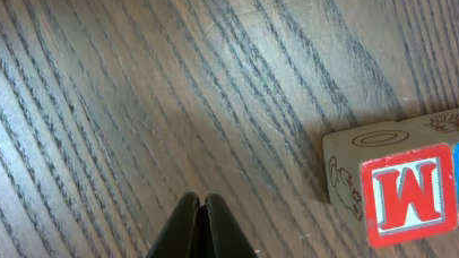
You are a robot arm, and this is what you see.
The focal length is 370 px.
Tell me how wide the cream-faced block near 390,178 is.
4.1 cm
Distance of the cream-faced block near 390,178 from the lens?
11.5 cm
